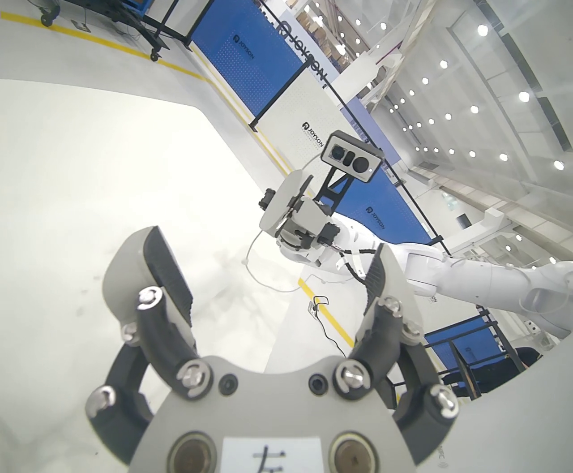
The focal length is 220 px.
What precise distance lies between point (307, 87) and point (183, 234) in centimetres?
301.4

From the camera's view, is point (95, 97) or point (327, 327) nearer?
point (95, 97)

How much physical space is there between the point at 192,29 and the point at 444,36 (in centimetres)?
502.9

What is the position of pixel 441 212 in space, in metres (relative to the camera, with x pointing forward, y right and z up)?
(5.474, 4.302, 0.664)

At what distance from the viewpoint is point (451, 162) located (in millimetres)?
6027

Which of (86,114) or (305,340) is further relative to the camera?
(305,340)

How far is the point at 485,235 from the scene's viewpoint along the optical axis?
14.631 ft

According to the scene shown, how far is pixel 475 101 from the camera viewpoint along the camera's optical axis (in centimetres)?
428.3

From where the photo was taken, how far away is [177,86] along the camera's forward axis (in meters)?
2.033

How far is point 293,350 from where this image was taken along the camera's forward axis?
1583mm

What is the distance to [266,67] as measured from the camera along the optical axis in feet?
8.804

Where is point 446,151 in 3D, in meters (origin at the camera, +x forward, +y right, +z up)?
(5.886, 4.815, 2.466)

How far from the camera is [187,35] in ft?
8.967

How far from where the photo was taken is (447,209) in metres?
5.411

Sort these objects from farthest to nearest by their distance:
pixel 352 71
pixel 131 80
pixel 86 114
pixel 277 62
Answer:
pixel 352 71 > pixel 277 62 > pixel 131 80 > pixel 86 114

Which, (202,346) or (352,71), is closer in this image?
(202,346)

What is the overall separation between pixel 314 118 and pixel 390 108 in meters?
4.715

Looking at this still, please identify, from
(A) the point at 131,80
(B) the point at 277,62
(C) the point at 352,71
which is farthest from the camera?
(C) the point at 352,71

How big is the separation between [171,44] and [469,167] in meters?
7.423

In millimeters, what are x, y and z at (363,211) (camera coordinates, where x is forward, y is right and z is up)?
(3125, 1258, 384)

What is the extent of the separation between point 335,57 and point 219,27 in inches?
168.75

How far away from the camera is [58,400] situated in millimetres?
171

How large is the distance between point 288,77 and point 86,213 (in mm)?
3159
